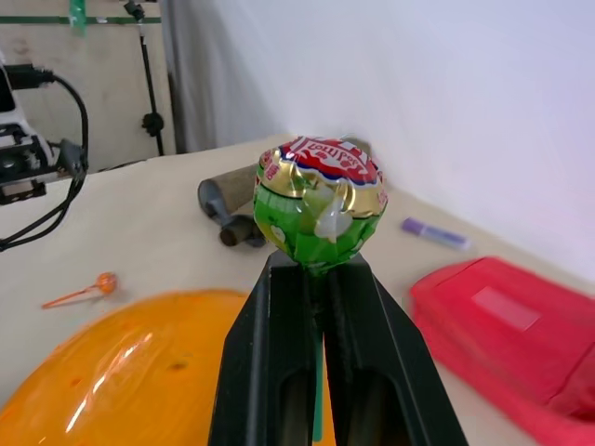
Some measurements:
Operator: hey which is further back, the surface at (362,189) or the surface at (449,212)
[A] the surface at (362,189)
[B] the surface at (449,212)
Robot: [B] the surface at (449,212)
Operator: Tell me how far into the scene the surface at (310,216) sits, measured from the camera.
[A] 0.010 m
[B] 0.069 m
[C] 0.019 m
[D] 0.037 m
Robot: [B] 0.069 m
Operator: If I'm looking through this camera, how far away is the surface at (298,263)?
[A] 0.077 m
[B] 0.276 m
[C] 0.146 m
[D] 0.041 m
Robot: [A] 0.077 m
Operator: Given the surface at (90,287) and the surface at (260,219), return the one farther from the camera.
[A] the surface at (260,219)
[B] the surface at (90,287)
Robot: [B] the surface at (90,287)
Operator: In this picture, how far from the camera is the surface at (474,377)?
[A] 0.800 m
[B] 0.541 m
[C] 0.366 m
[D] 0.248 m
Robot: [C] 0.366 m
Operator: How far from the surface at (474,377) is the surface at (260,219)?
[A] 0.615 m
[B] 0.383 m
Robot: [B] 0.383 m
